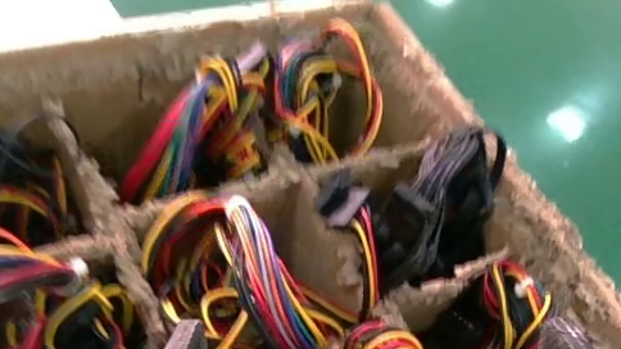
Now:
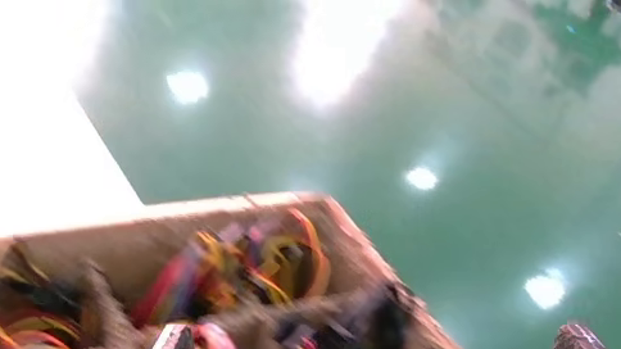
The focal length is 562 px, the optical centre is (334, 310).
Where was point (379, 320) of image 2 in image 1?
[458, 183]
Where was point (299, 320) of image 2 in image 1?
[349, 183]
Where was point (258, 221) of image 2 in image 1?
[282, 35]
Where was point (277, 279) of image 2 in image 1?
[314, 119]
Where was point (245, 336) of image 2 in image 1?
[276, 205]
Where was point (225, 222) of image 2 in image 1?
[236, 39]
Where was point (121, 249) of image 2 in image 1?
[92, 83]
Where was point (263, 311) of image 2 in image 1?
[300, 170]
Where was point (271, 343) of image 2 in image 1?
[313, 216]
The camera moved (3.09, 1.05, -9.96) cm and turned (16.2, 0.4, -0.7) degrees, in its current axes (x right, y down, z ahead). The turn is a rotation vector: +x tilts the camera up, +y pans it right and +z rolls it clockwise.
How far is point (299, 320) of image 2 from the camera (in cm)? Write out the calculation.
Same point in image 1: (349, 183)
Lens distortion: small
Corrected for the turn = (349, 183) rotated by (-16.2, -0.4, 0.7) degrees = (345, 344)
Parallax in x = 345 − 299 = 46 px
Pixels from centre = 345 − 334 = 11 px
Depth = (focal length × move right − pixels from centre × move ahead) / parallax = (562 × 3.09 − 11 × (-9.96)) / 46 = (1736.58 − (-109.56)) / 46 = 1846.14 / 46 = 40.1 cm
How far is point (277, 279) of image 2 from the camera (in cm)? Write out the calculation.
Same point in image 1: (314, 119)
Lens distortion: small
Corrected for the turn = (314, 119) rotated by (-16.2, -0.4, 0.7) degrees = (312, 285)
Parallax in x = 312 − 277 = 35 px
Pixels from centre = 312 − 334 = -22 px
Depth = (focal length × move right − pixels from centre × move ahead) / parallax = (562 × 3.09 − (-22) × (-9.96)) / 35 = (1736.58 − 219.12) / 35 = 1517.46 / 35 = 43.4 cm
